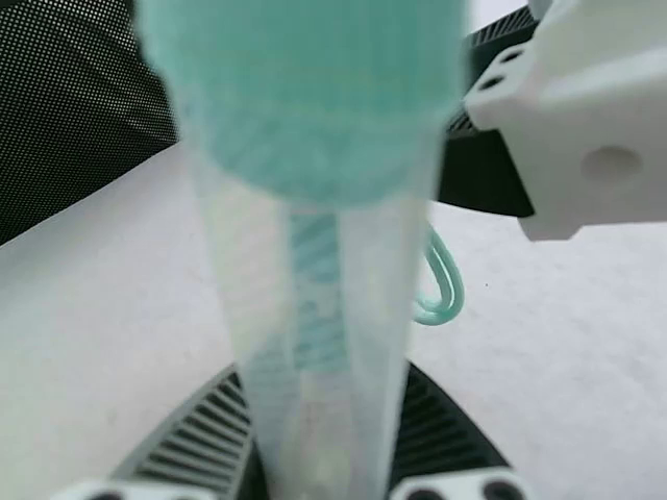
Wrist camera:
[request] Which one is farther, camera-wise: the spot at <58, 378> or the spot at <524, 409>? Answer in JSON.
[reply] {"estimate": "spot at <58, 378>"}
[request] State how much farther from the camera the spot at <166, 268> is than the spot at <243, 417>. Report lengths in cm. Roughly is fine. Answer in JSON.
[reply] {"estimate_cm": 24}
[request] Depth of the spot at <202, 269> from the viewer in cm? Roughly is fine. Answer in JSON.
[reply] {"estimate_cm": 35}
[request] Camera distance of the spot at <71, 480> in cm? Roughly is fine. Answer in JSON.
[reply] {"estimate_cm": 27}
